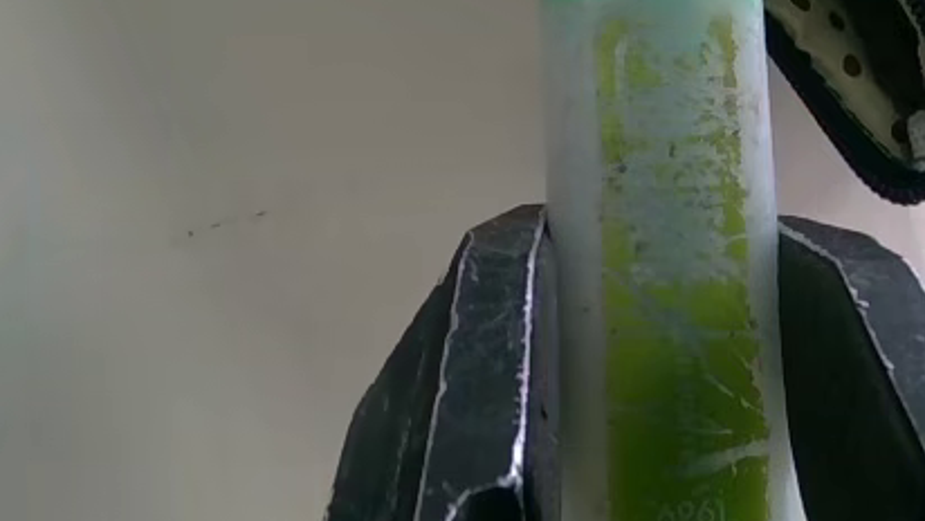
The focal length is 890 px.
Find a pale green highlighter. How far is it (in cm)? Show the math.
Position in the image: (679, 483)
Edges: (549, 182), (771, 174)
Span in the image = √((771 - 549)² + (182 - 174)²) = 222 px
Physical span ≈ 2.2 cm
Distance = focal length · physical span / span in the image = 890 · 2.2 / 222 = 8.8 cm
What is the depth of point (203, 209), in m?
0.139
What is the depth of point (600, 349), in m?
0.084
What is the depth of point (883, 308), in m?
0.072
